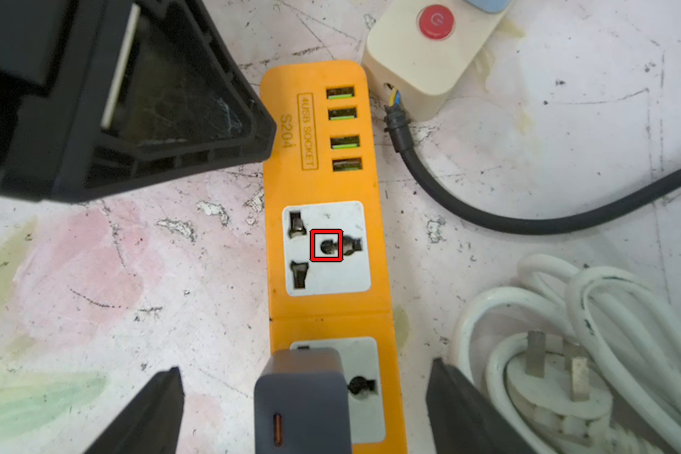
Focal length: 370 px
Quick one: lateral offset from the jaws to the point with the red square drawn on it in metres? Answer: Right by 0.009 m
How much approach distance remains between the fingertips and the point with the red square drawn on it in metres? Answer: Approximately 0.060 m
